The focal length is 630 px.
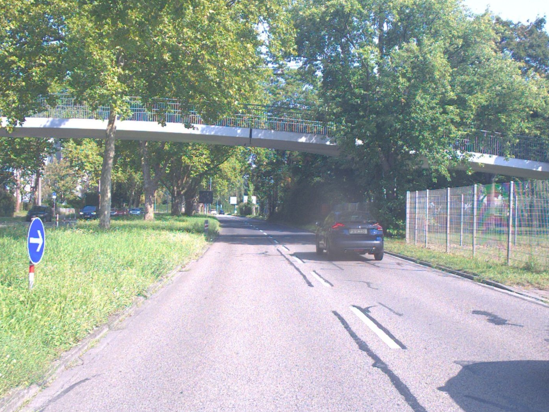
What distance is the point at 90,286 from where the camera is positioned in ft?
30.8

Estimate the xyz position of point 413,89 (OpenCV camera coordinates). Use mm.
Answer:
(5435, -4349, 24846)

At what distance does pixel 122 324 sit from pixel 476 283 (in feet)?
27.1

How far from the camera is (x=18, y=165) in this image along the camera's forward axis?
71.8 m

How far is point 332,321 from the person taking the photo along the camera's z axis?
29.5ft

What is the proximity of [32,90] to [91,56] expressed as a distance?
210 inches

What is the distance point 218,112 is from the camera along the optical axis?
93.8 ft

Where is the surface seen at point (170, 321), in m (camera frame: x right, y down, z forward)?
(-1.48, 1.57, 8.99)

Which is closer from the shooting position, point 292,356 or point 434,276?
point 292,356

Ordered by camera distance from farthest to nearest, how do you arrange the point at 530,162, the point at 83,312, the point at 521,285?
the point at 530,162, the point at 521,285, the point at 83,312

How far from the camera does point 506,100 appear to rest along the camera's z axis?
2660 centimetres

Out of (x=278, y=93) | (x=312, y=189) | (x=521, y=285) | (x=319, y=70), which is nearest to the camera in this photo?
(x=521, y=285)

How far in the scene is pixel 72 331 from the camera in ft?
23.0

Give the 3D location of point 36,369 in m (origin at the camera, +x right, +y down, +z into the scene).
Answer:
(-2.04, 1.33, 5.38)

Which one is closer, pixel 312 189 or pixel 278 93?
pixel 312 189

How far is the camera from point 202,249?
81.9 ft

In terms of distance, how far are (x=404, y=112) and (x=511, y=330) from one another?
20147 millimetres

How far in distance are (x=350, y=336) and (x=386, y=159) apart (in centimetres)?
2233

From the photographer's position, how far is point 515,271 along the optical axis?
1427cm

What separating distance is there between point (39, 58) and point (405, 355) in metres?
18.4

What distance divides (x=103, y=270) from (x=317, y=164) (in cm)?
4081

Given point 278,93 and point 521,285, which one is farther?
point 278,93

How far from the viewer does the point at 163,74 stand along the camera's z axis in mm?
25803
